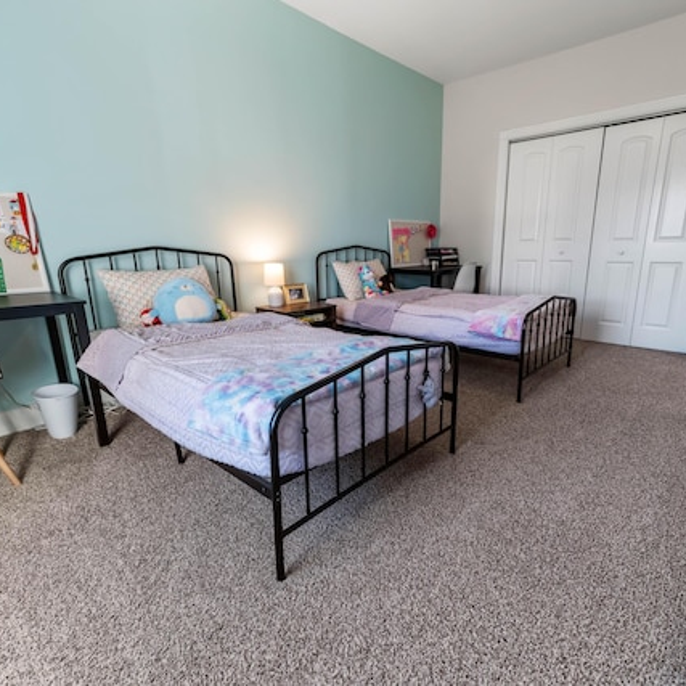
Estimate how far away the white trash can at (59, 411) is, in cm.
220.1
